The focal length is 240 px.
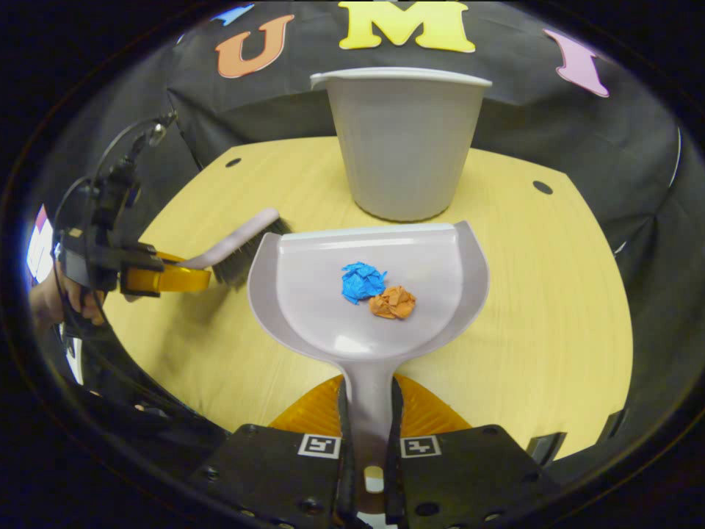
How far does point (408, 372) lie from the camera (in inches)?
6.90

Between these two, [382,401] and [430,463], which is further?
[382,401]

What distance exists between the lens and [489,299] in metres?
0.204

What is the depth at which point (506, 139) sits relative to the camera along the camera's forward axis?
331 mm

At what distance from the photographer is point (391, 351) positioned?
0.159m

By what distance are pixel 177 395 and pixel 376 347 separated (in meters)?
0.252

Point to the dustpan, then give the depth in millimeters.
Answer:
[313, 294], 197 millimeters

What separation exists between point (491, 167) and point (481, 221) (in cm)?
16.2

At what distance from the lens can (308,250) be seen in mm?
223

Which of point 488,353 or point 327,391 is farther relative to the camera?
point 488,353

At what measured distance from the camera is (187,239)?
321 millimetres

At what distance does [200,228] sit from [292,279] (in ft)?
0.807

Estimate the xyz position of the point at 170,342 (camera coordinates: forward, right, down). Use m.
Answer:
(0.229, -0.238, 0.103)

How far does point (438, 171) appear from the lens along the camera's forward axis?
20.4 centimetres

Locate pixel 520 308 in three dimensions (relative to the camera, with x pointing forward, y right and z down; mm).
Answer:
(191, 164, 45)

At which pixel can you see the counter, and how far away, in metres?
(548,294), 0.192 metres

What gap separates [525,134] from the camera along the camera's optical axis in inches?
11.78

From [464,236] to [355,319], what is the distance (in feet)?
0.396
